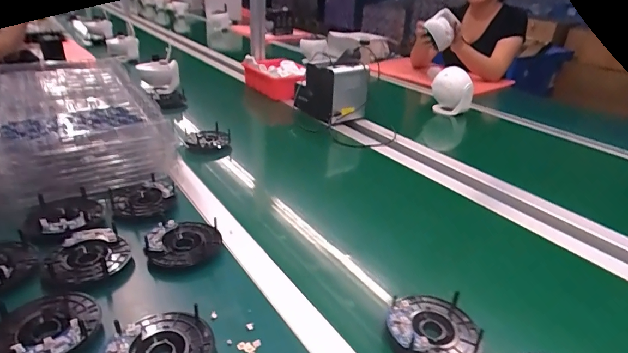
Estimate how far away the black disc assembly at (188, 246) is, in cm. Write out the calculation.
Opposite edges: (143, 248), (222, 245)
True span ≈ 10.8 cm
Apparent span = √((222 - 143)² + (248 - 245)²) = 79 px
Focal length ≈ 400 px
Distance from the camera = focal length · true span / apparent span = 400 · 10.8 / 79 = 54.7 cm
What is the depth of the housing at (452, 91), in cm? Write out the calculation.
Opposite edges: (451, 66), (451, 116)
True span ≈ 15.9 cm
Apparent span = 116 - 66 = 50 px
Distance from the camera = focal length · true span / apparent span = 400 · 15.9 / 50 = 127.2 cm
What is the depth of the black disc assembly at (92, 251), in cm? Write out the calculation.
Opposite edges: (41, 268), (130, 247)
True span ≈ 11.7 cm
Apparent span = √((130 - 41)² + (268 - 247)²) = 91 px
Distance from the camera = focal length · true span / apparent span = 400 · 11.7 / 91 = 51.4 cm
